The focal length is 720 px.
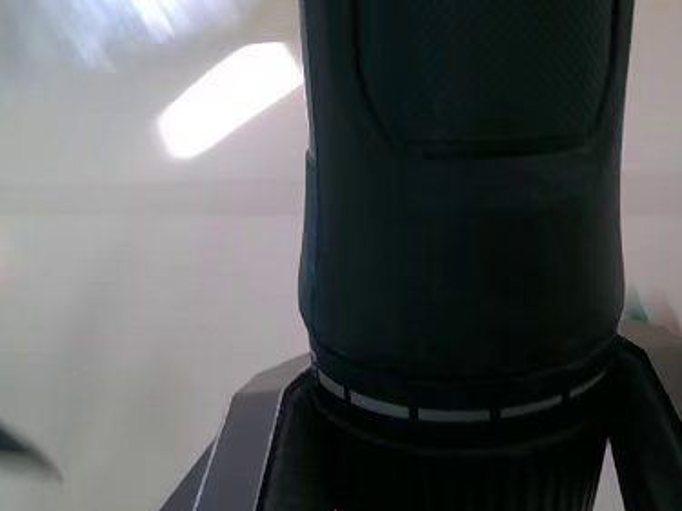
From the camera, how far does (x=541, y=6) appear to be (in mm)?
62

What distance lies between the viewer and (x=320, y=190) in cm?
7.3

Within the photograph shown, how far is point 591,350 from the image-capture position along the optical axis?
0.073 metres

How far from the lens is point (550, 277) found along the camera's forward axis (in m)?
0.068

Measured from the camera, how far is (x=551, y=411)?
0.238ft

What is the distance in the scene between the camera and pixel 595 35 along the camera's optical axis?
6.4cm

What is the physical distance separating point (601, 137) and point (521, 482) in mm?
38

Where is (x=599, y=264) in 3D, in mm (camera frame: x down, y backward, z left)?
(1, -71, -26)

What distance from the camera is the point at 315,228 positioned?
0.246 feet

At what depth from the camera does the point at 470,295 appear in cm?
6.8

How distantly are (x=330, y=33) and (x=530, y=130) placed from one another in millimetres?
20

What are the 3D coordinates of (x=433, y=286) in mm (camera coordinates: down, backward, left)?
(3, -68, -9)

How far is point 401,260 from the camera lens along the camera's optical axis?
0.069 m

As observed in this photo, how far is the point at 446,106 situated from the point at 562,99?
11 millimetres

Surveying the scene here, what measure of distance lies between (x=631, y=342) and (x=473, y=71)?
0.038 meters

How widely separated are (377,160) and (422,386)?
0.076ft

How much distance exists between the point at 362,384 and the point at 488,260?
1.9cm

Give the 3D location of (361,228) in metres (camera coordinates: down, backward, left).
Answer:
(-0.003, -0.070, -0.002)
